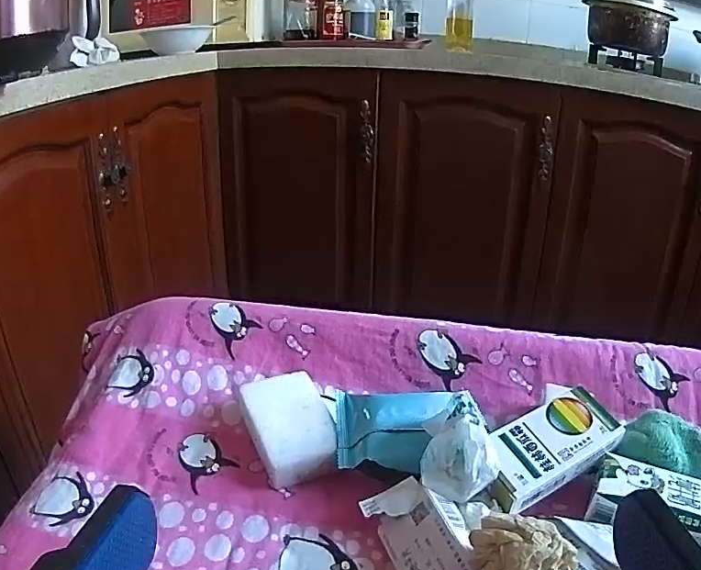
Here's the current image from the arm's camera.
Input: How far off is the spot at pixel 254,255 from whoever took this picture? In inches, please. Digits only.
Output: 57.9
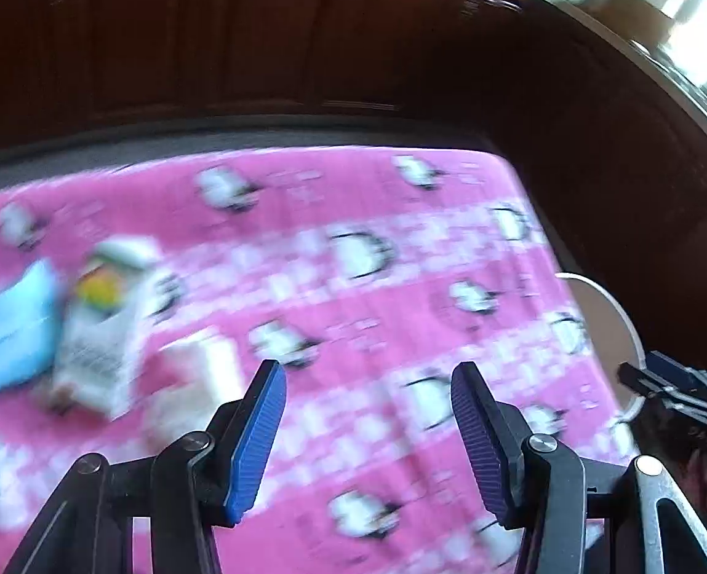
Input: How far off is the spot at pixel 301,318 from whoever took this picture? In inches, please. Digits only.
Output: 12.1
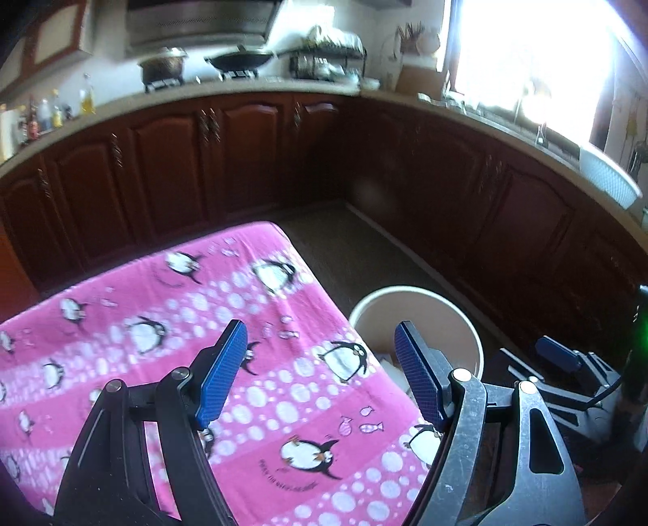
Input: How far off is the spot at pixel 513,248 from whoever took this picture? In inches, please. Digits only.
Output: 29.9
